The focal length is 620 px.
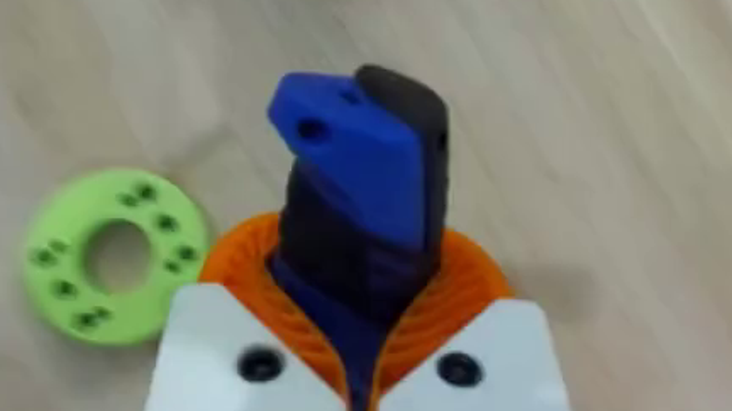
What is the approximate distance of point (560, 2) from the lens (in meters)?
0.355

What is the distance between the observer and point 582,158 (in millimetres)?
348

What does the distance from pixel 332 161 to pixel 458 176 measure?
204 millimetres

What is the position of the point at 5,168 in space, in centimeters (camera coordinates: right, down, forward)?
(-19.1, -2.0, 32.0)

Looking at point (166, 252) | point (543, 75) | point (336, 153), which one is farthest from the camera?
point (543, 75)

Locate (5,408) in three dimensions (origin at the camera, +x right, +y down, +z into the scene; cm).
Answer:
(-18.4, 10.4, 30.8)

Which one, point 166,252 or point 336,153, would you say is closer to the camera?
point 336,153

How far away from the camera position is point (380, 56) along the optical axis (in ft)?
1.128

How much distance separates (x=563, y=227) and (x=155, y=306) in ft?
0.717

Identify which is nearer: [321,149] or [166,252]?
[321,149]

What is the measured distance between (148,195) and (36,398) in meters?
0.119

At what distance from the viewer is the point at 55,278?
0.968 ft

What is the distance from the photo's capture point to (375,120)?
143 mm

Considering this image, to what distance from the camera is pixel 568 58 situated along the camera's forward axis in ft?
1.156

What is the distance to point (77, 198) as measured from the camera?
11.82 inches

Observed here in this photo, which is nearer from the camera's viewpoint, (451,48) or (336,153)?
(336,153)

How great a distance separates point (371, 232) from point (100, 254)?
0.696ft

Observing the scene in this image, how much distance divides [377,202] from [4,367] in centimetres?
26.3

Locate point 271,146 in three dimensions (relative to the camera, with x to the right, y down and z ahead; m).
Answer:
(-0.051, -0.032, 0.334)

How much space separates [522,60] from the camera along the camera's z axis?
0.350m

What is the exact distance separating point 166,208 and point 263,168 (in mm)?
56

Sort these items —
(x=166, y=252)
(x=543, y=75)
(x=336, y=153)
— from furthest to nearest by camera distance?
(x=543, y=75) → (x=166, y=252) → (x=336, y=153)

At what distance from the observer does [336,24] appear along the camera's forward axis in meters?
0.344
